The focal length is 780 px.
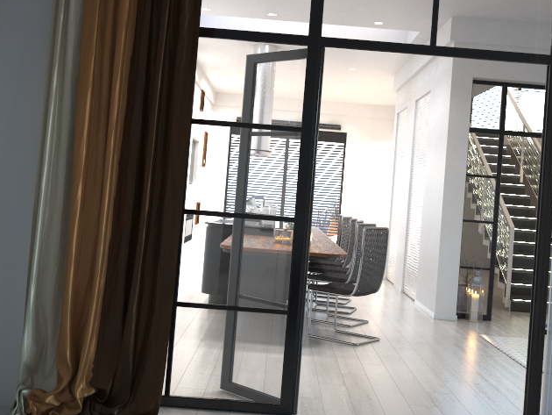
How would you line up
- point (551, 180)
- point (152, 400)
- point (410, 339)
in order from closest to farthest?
point (152, 400), point (551, 180), point (410, 339)

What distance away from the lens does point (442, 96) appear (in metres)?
9.01

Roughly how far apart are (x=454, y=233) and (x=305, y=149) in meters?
4.60

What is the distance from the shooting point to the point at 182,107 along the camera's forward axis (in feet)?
13.2

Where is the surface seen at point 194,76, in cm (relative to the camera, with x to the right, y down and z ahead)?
(-46, -74, 440)

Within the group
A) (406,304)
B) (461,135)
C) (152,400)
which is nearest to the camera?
(152,400)

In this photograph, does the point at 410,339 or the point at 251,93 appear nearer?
the point at 251,93

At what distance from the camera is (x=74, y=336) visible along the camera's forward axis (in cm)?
410

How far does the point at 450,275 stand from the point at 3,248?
5.57 meters

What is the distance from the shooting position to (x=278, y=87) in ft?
14.4

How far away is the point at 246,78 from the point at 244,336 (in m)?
1.46

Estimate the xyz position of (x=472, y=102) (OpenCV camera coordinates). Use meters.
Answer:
(2.24, -1.20, 8.75)

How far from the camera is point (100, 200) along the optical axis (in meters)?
4.11

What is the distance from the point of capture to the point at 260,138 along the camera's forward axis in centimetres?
441

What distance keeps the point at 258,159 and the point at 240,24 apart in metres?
0.78

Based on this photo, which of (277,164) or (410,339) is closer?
(277,164)

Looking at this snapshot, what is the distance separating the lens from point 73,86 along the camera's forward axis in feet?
13.5

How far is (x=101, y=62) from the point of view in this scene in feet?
13.5

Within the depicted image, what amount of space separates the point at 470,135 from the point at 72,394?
19.6 feet

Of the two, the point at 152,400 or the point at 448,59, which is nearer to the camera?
the point at 152,400

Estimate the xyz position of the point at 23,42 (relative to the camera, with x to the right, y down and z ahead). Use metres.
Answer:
(-1.37, -0.89, 4.19)

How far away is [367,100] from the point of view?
1623 cm

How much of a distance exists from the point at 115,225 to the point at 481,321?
557 centimetres
